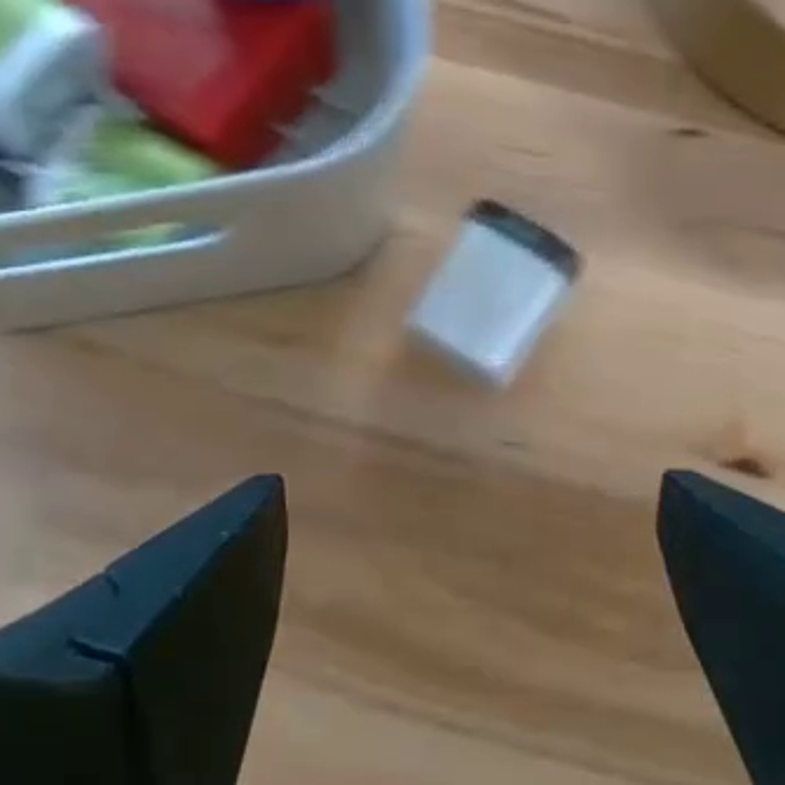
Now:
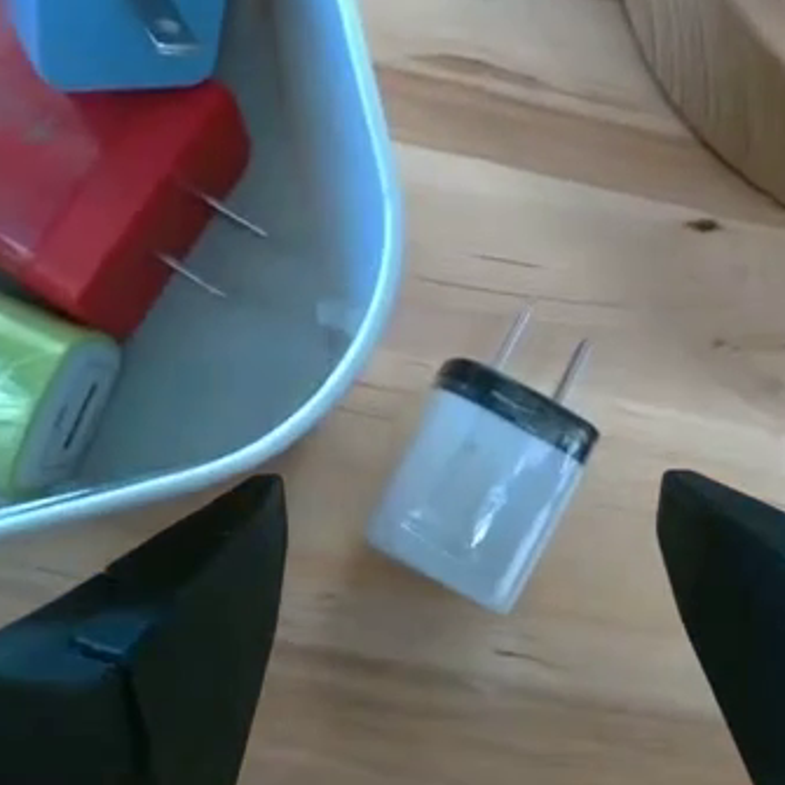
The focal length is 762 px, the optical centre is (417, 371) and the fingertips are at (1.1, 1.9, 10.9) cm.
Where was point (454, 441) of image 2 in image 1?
[471, 251]
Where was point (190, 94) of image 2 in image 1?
[301, 4]
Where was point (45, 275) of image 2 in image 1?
[192, 120]
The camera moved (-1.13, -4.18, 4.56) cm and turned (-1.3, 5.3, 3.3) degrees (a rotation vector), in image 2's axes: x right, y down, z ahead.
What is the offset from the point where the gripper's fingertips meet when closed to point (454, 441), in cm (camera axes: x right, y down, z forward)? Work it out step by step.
Match in image 1: (471, 251)
Lens distortion: small
With the camera's turn undone = (471, 251) rotated by (1.3, -5.3, -3.3) degrees = (393, 233)
Parallax in y = 233 − 441 = -208 px
Pixels from centre = 233 − 371 = -138 px
Depth = (focal length × move down − pixels from centre × move ahead) / parallax = (762 × (-4.18) − (-138) × 4.56) / (-208) = (-3185.16 − (-629.28)) / (-208) = -2555.88 / (-208) = 12.3 cm
Right of the camera = (x − centre x) × depth / focal length = (454 − 417) × 12.3 / 762 = 0.6 cm
Down from the camera = (y − centre y) × depth / focal length = (441 − 371) × 12.3 / 762 = 1.1 cm
Offset = (right, down, depth) − fingertips = (0.6, 1.1, 12.3) − (1.1, 1.9, 10.9) = (-0.5, -0.8, 1.4) cm
Would closing now pinch that exact spot? no
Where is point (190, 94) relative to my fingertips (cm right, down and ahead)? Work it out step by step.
Match in image 1: (301, 4)
Lens distortion: small
With the camera's turn undone = (301, 4) rotated by (1.3, -5.3, -3.3) degrees = (204, -16)
Parallax in y = -16 − 94 = -110 px
Pixels from centre = -16 − 371 = -387 px
Depth = (focal length × move down − pixels from centre × move ahead) / parallax = (762 × (-4.18) − (-387) × 4.56) / (-110) = (-3185.16 − (-1764.72)) / (-110) = -1420.44 / (-110) = 12.9 cm
Right of the camera = (x − centre x) × depth / focal length = (190 − 417) × 12.9 / 762 = -3.8 cm
Down from the camera = (y − centre y) × depth / focal length = (94 − 371) × 12.9 / 762 = -4.7 cm
Offset = (right, down, depth) − fingertips = (-3.8, -4.7, 12.9) − (1.1, 1.9, 10.9) = (-4.9, -6.6, 2.0) cm
Would closing now pinch that exact spot? no
